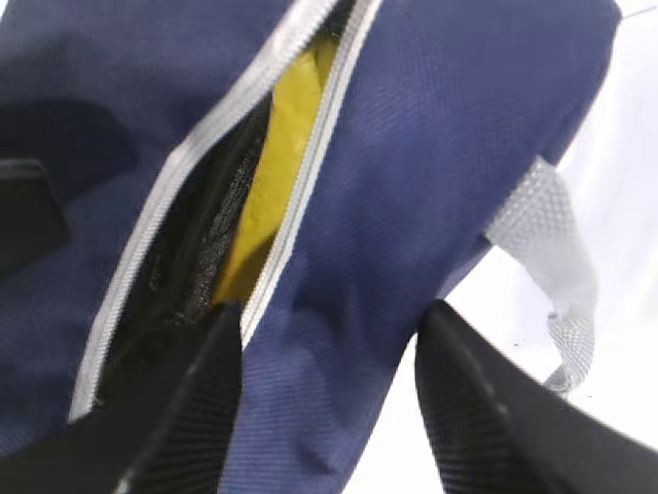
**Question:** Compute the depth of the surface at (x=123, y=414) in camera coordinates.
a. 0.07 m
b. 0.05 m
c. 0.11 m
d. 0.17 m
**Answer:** a

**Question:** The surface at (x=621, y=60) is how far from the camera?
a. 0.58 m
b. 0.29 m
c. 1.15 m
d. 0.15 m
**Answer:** b

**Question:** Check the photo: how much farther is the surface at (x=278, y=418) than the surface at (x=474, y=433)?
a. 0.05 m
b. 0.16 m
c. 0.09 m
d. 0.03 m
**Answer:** a

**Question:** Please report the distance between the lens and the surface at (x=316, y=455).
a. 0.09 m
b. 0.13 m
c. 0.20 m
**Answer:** b

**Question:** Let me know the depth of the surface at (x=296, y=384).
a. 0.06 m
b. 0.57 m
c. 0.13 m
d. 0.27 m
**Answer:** c

